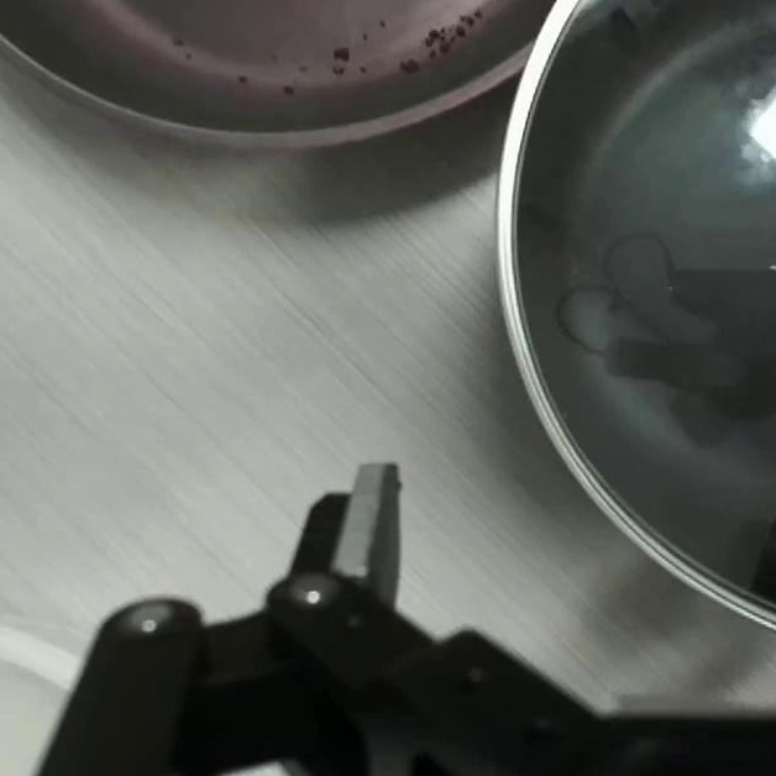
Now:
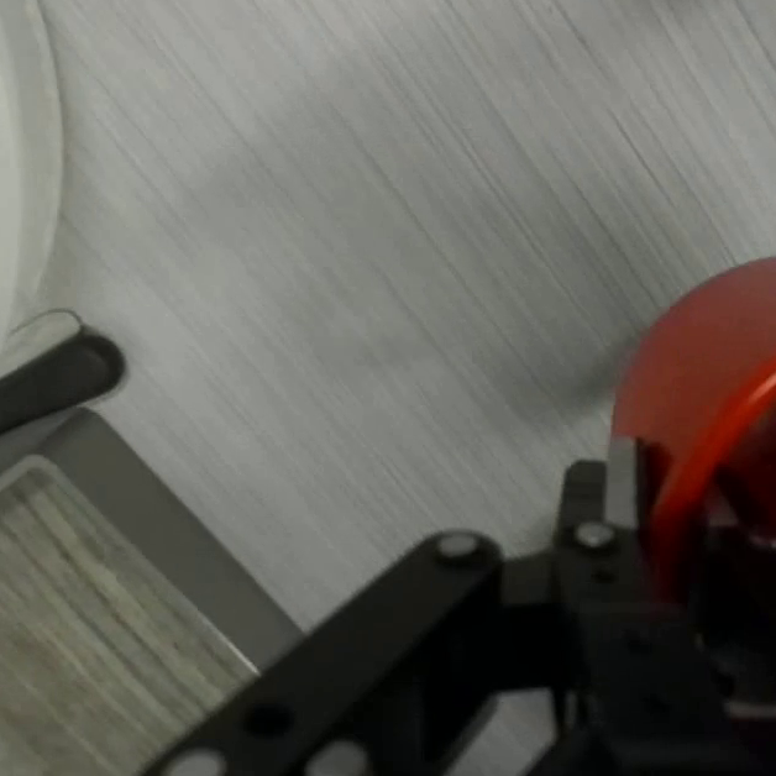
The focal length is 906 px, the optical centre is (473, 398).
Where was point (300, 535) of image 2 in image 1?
out of view
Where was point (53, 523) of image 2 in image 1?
out of view
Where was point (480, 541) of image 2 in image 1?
on the gripper
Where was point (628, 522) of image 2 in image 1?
on the gripper
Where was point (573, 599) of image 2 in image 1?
on the gripper
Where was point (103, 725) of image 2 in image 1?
out of view
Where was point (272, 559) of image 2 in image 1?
out of view
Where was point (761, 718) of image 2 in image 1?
on the gripper
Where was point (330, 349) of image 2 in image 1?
out of view
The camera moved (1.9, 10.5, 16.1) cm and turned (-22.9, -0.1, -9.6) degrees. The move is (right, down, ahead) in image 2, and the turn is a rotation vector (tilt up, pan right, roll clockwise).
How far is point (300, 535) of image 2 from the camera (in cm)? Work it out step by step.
In image 1: out of view, so can't triangulate
Depth by eye ≈ 32.4 cm
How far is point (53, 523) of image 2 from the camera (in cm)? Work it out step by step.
In image 1: out of view, so can't triangulate
Depth by eye ≈ 31.5 cm
